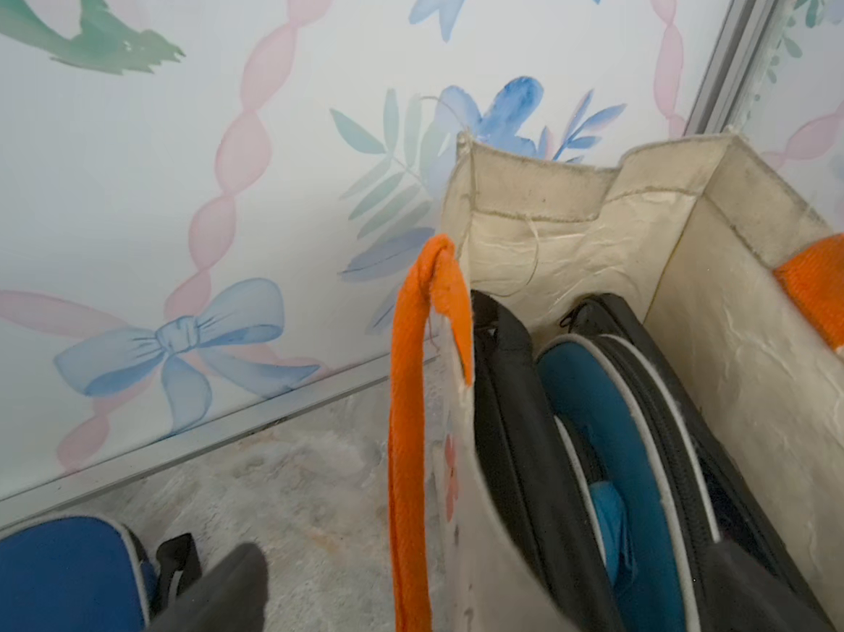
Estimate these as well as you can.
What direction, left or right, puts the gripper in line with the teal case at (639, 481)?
right
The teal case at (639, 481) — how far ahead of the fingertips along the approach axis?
~7.9 cm
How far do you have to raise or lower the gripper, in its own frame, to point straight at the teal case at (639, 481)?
down by 6.7 cm
